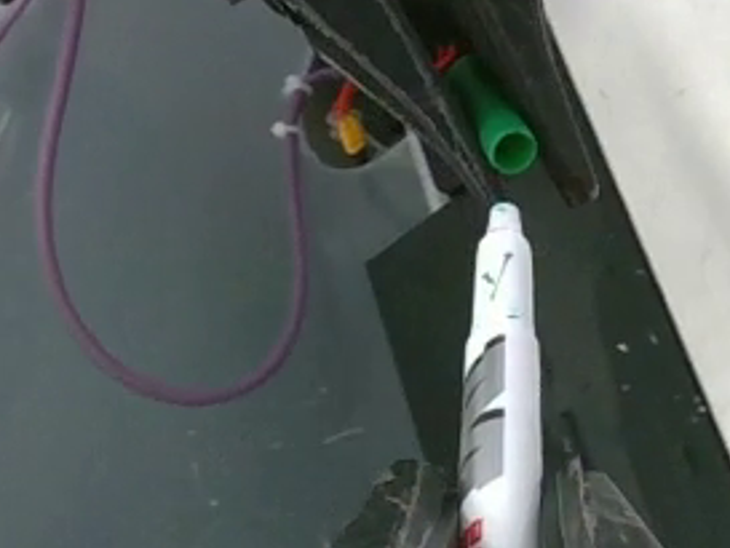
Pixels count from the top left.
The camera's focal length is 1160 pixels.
If I'm looking through this camera, how far away is the spot at pixel (308, 223)? In mm, please. -> 617
If I'm looking through this camera, how far away is the spot at pixel (209, 322)? In mm, please. -> 652
If I'm looking through this camera, how far away is the spot at pixel (608, 533)? In mm, please. -> 109
If I'm looking through this camera, how far away is the spot at pixel (92, 426)? In mm, please. -> 702
If I'm looking through this camera, how far away is the spot at pixel (118, 298)? In mm, please. -> 715
If I'm looking through this camera, how far away is the spot at pixel (370, 14)? In mm, please. -> 240
